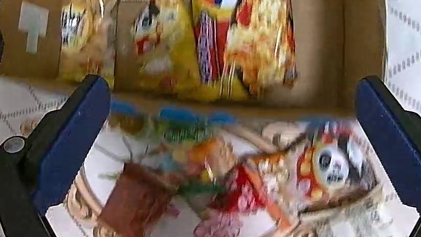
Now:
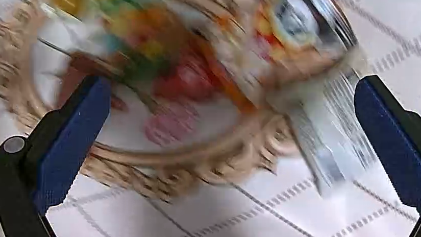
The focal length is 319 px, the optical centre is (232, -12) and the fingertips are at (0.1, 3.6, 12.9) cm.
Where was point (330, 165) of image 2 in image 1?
out of view
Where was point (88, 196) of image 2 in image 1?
out of view
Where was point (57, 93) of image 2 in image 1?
[109, 192]
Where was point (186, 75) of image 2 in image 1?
[234, 195]
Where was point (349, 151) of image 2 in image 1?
out of view
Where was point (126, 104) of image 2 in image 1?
[178, 210]
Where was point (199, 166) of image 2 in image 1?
out of view
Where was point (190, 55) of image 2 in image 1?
[239, 181]
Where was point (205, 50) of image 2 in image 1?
[253, 179]
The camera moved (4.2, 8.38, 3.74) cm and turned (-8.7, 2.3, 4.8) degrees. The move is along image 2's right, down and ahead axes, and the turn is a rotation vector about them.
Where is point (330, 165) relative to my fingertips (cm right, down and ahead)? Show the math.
Same point in image 1: out of view, so can't triangulate
Estimated depth ≈ 19.9 cm
Right of the camera ≈ 7.2 cm
Down from the camera ≈ 12.9 cm
Offset = (right, down, depth) - fingertips = (7.2, 12.9, 19.9) - (0.1, 3.6, 12.9) = (7.1, 9.3, 7.0) cm
Would closing now pinch that exact spot? no
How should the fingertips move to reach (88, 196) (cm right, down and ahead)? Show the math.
Same point in image 1: out of view, so can't triangulate
Estimated depth ≈ 20.0 cm
Right of the camera ≈ -11.8 cm
Down from the camera ≈ 17.0 cm
Offset = (right, down, depth) - fingertips = (-11.8, 17.0, 20.0) - (0.1, 3.6, 12.9) = (-11.9, 13.4, 7.1) cm
Would closing now pinch that exact spot? no
